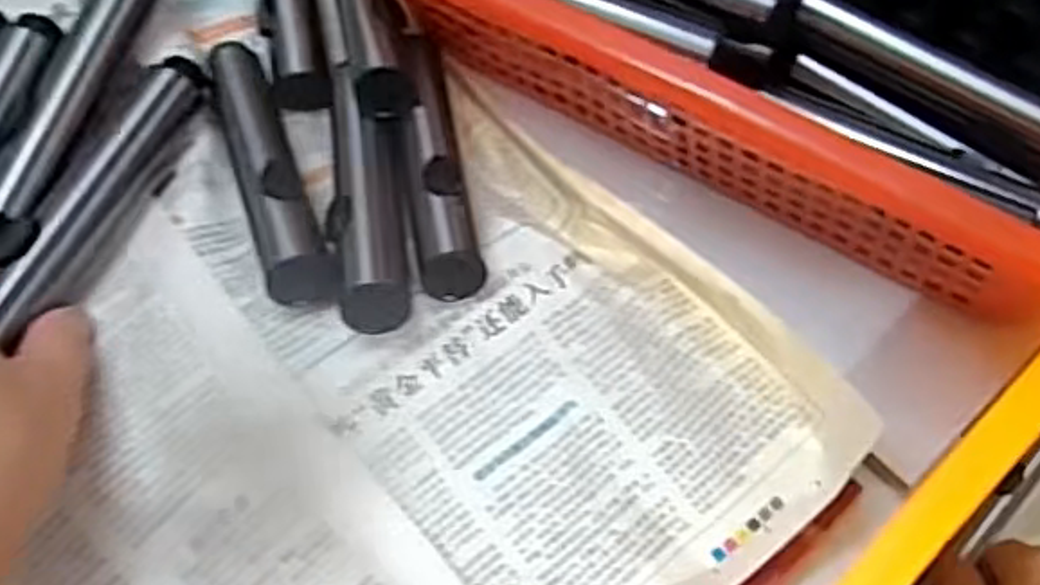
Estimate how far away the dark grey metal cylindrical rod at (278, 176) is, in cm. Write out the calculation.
Edges: (232, 41), (310, 306)
True span ≈ 11.4 cm
Span in the image = √((310 - 232)² + (306 - 41)²) = 276 px
Focal length ≈ 1050 px
Depth = focal length × true span / span in the image = 1050 × 11.4 / 276 = 43.4 cm
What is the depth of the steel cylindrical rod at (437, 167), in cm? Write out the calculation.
Edges: (404, 36), (458, 300)
True span ≈ 11.1 cm
Span in the image = √((458 - 404)² + (300 - 36)²) = 269 px
Depth = focal length × true span / span in the image = 1050 × 11.1 / 269 = 43.3 cm
